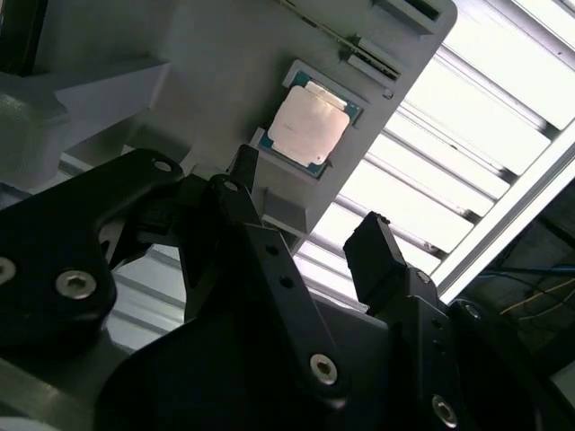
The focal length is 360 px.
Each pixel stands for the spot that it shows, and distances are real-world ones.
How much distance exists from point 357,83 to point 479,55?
0.270 ft

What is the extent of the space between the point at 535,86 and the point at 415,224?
12.4 centimetres

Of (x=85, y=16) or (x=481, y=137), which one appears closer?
(x=85, y=16)

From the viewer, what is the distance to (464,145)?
255 mm

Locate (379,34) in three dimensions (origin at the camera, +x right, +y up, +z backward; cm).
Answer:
(5.7, 10.9, -21.5)

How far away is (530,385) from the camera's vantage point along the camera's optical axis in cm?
8.6

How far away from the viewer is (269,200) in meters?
0.251

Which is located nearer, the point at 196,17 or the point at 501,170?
the point at 196,17

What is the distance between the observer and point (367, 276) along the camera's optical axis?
12.9 cm

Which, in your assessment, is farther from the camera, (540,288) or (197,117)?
(540,288)

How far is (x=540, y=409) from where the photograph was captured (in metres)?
0.079

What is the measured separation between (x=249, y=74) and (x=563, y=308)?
1.665 meters

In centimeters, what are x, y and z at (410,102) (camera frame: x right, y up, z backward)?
(8.4, 7.6, -24.1)

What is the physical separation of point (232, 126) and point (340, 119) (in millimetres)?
72

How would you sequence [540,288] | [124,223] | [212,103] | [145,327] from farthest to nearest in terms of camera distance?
[540,288]
[145,327]
[212,103]
[124,223]

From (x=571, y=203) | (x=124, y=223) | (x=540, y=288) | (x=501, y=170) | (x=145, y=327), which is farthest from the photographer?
(x=540, y=288)

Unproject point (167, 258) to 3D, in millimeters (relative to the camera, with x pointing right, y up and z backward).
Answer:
(-99, -37, -297)

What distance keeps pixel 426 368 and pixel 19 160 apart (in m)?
0.126

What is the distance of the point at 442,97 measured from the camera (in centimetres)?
24.0

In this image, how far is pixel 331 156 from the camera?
0.249 metres

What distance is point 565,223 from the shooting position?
1.194 metres

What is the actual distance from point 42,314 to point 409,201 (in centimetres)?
25.9

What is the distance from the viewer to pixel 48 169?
0.117 metres
